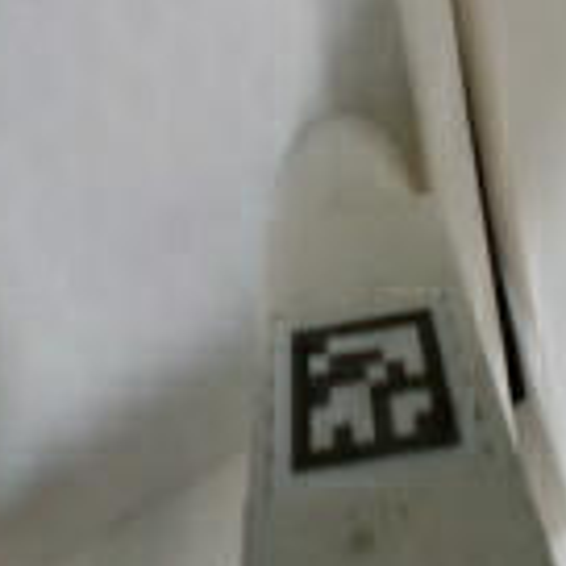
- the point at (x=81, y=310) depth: 0.131 m
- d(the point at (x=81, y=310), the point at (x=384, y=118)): 0.062 m
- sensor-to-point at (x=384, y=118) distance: 0.122 m
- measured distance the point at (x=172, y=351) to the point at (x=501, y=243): 0.067 m
